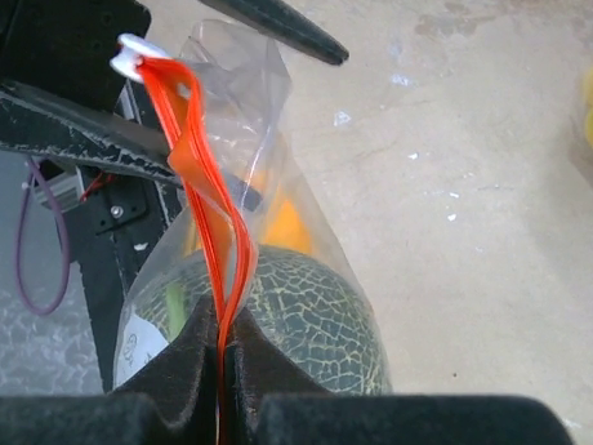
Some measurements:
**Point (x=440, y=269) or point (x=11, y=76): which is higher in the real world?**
point (x=11, y=76)

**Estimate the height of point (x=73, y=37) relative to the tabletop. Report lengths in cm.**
36.4

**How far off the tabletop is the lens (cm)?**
47.5

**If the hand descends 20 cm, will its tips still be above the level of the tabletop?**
yes

